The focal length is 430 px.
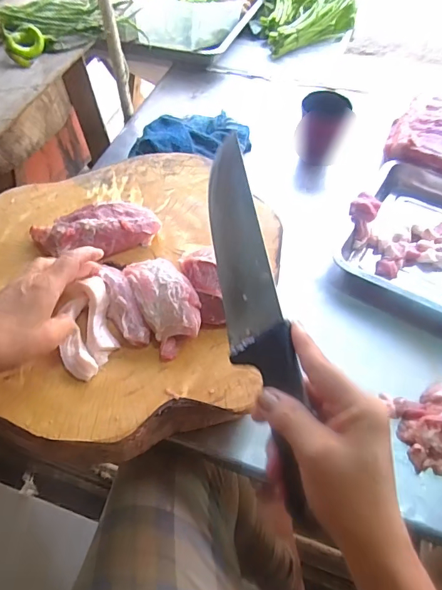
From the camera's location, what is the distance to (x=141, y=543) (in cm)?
45.2

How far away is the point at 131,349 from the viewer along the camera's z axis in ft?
1.48

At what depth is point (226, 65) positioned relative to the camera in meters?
0.94

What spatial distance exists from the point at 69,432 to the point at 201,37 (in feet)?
2.63

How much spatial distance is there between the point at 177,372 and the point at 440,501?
31.0 centimetres

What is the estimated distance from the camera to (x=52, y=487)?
3.712ft

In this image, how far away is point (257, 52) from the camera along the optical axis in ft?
3.19

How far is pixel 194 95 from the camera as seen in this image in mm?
890

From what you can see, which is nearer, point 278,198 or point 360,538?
point 360,538

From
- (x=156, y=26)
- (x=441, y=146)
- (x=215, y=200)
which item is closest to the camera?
(x=215, y=200)

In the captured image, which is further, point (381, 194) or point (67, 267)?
point (381, 194)

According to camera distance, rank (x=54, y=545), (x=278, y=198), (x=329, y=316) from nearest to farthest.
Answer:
(x=329, y=316) < (x=278, y=198) < (x=54, y=545)

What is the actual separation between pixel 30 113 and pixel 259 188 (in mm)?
403

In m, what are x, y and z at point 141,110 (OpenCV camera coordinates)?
(-0.158, -0.364, 0.852)

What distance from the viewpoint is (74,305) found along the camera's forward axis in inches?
18.08

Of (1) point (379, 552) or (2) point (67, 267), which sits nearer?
(1) point (379, 552)

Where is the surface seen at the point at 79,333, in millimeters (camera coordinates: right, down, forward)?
(-147, 40, 449)

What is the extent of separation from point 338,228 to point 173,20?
1.750 feet

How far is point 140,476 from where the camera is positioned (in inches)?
19.34

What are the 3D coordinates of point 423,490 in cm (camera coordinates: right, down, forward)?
(21.7, 20.9, 46.3)

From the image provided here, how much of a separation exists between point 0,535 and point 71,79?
1.01 metres

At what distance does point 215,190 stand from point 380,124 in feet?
1.81

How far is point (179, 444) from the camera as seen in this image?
1.597 feet
